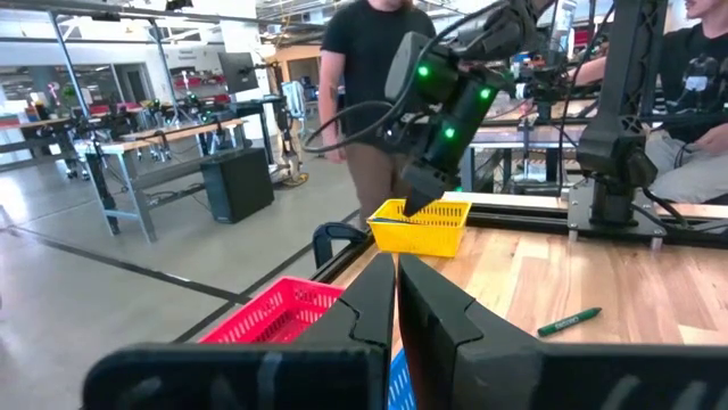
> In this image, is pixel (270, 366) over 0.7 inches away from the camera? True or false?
true
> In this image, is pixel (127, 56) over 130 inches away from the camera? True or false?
true
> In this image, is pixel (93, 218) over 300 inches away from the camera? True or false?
false
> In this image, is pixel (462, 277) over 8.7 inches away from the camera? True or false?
true
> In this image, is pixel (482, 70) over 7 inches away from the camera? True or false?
true
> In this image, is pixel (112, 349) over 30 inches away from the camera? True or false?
true
